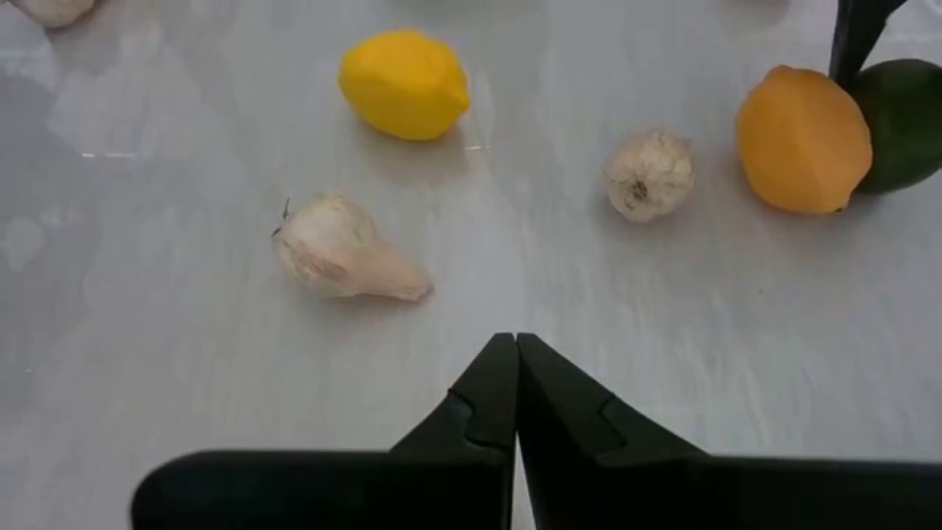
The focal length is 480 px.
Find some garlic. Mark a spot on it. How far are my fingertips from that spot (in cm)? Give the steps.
Where the fingertips would meet: at (521, 349), depth ≈ 10.9 cm
Garlic: at (331, 249), depth ≈ 18.7 cm
Forward = object depth - fingertip depth = 18.7 - 10.9 = 7.8 cm
Right of the fingertips ≈ -6.6 cm
Down from the fingertips ≈ -2.6 cm
Straight-line distance = sqrt(forward^2 + right^2 + down^2) = sqrt(7.8^2 + (-6.6)^2 + (-2.6)^2) = 10.5 cm
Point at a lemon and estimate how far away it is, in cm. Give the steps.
Location: (404, 83)
Edge pixels: (374, 37), (439, 135)
Apparent span = sqrt((439 - 374)^2 + (135 - 37)^2) = 118 px
Real span ≈ 5.6 cm
Distance from the camera = focal length * real span / apparent span = 480 * 5.6 / 118 = 22.8 cm
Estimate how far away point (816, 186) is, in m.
0.21
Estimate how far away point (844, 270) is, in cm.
23.0
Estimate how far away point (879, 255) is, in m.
0.23
